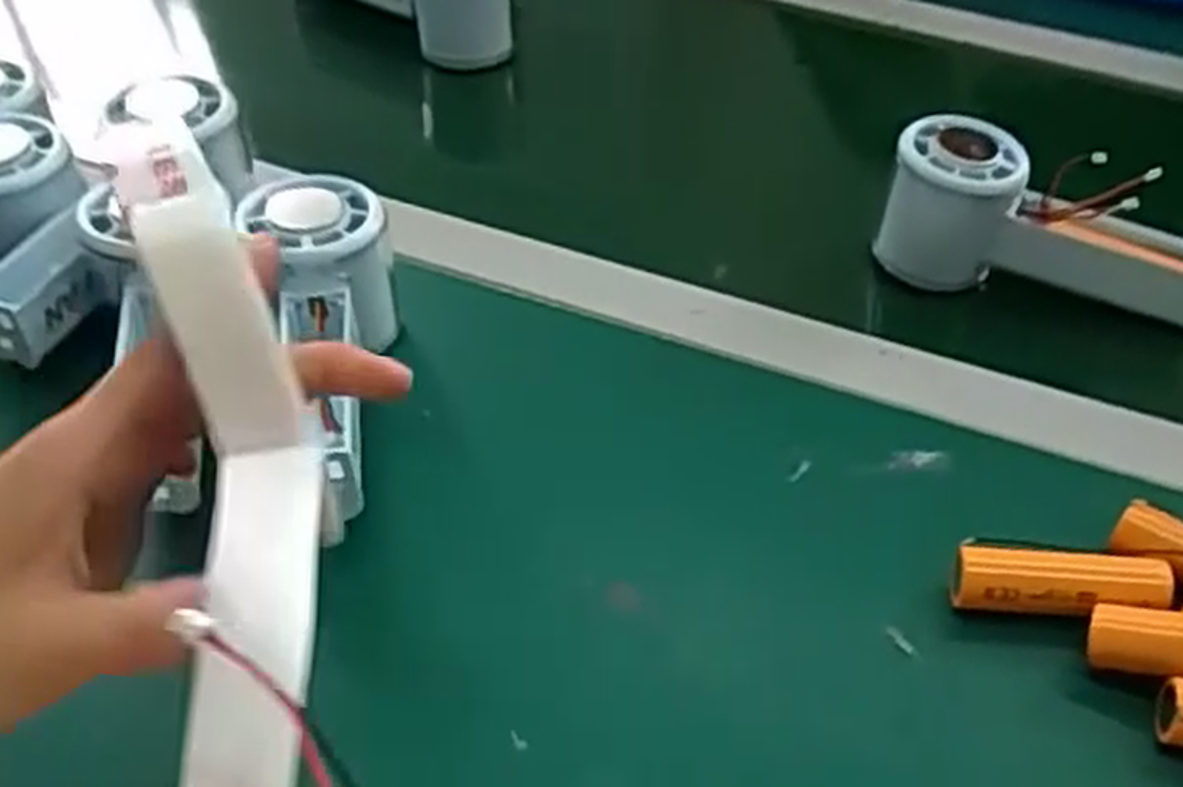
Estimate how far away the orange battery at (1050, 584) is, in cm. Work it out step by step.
Edge pixels: (954, 575), (1174, 594)
Physical span ≈ 7.6 cm
Span in the image = √((1174 − 954)² + (594 − 575)²) = 221 px
Focal length ≈ 1170 px
Depth = focal length × physical span / span in the image = 1170 × 7.6 / 221 = 40.2 cm
